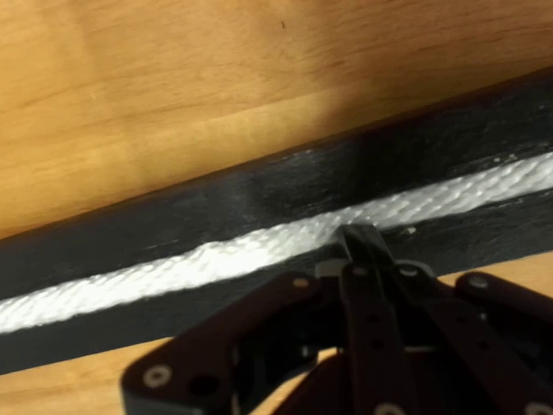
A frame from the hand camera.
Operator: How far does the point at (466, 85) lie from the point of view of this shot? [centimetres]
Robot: The depth of the point at (466, 85) is 19.3 centimetres.
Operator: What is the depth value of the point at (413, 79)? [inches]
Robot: Relative to the camera, the point at (413, 79) sits at a depth of 7.7 inches.
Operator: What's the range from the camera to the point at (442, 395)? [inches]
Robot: The z-distance from the camera to the point at (442, 395) is 3.2 inches.
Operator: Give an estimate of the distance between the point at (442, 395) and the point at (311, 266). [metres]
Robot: distance from the point at (442, 395) to the point at (311, 266) is roughly 0.095 metres
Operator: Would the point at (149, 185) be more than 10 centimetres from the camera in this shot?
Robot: Yes
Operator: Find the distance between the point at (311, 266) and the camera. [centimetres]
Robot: From the viewpoint of this photo, the point at (311, 266) is 17.4 centimetres away.
